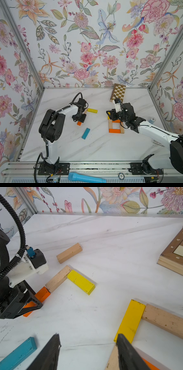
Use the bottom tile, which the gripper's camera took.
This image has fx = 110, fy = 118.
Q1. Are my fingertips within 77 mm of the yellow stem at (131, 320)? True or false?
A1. false

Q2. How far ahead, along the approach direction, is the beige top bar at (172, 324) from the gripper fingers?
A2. approximately 80 mm

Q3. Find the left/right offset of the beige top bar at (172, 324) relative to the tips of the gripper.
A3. right by 153 mm

